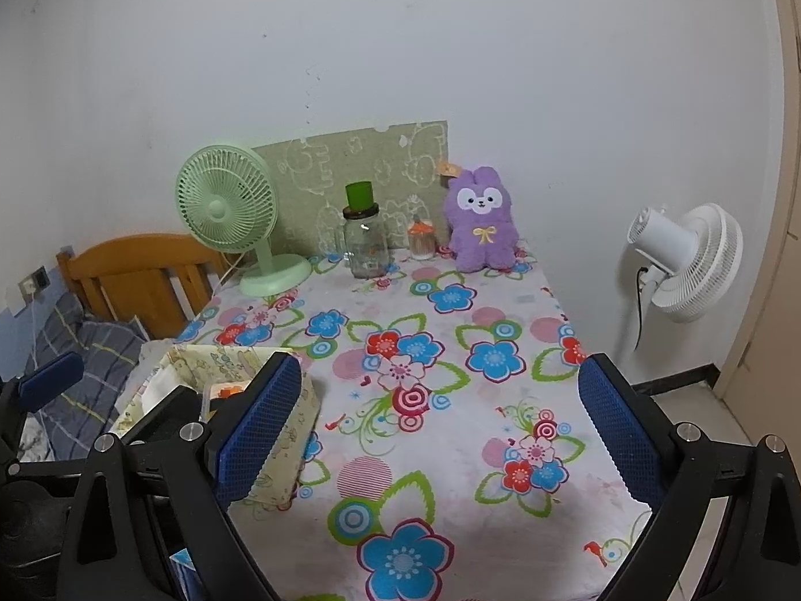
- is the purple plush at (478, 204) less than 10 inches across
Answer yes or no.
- yes
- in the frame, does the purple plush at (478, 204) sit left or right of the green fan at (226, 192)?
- right
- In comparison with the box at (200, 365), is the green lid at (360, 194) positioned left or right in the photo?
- right
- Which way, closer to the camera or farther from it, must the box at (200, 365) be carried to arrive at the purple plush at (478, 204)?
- farther
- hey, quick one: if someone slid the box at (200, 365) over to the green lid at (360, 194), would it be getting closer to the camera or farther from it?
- farther
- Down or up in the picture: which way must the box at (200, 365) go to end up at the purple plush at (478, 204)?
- up
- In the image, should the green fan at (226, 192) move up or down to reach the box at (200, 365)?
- down
